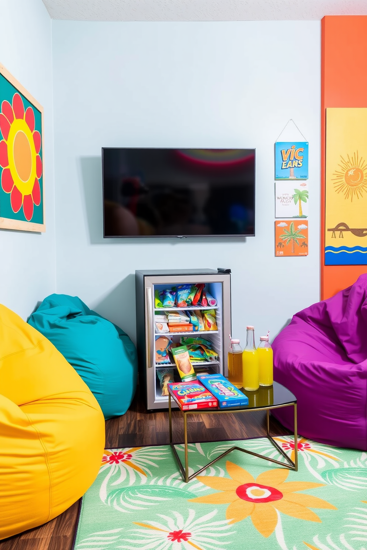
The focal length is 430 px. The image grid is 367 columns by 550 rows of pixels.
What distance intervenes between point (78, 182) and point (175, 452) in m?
2.12

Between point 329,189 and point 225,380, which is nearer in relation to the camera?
point 225,380

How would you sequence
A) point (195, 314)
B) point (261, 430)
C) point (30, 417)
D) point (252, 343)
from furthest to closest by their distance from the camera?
point (195, 314)
point (261, 430)
point (252, 343)
point (30, 417)

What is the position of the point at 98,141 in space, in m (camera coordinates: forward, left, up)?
(3.30, 0.66, 1.04)

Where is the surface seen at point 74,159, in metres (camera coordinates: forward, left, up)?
(3.30, 0.85, 0.90)

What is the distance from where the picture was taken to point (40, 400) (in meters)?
1.86

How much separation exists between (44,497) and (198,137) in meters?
2.70

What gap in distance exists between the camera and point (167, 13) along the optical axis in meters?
3.19

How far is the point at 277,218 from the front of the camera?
3465 mm

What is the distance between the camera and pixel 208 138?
3.39 m

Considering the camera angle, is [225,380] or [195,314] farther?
[195,314]

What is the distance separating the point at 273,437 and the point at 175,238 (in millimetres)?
1643

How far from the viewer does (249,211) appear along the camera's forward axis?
11.0 feet

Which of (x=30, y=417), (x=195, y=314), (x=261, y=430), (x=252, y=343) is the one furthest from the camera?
(x=195, y=314)

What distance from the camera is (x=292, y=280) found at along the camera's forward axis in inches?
139

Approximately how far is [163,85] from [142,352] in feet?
6.75

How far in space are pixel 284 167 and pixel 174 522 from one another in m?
2.68

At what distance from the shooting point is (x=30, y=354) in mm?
1958

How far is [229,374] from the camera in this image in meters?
2.29

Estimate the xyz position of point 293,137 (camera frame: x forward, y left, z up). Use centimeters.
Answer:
(344, -89, 111)

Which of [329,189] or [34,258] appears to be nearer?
[34,258]

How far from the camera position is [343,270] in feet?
11.5

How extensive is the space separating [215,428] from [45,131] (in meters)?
2.36
